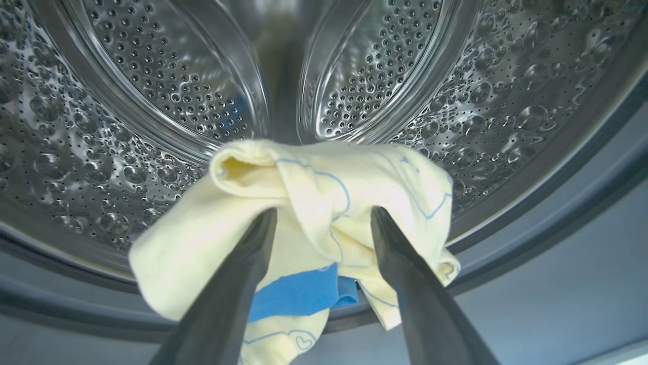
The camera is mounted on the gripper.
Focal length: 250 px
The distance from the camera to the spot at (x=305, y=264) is 12.2 cm.
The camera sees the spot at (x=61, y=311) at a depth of 11.6 cm.
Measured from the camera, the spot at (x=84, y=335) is 11.6 cm away.
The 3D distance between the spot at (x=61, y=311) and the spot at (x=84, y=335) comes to 1.7 cm.
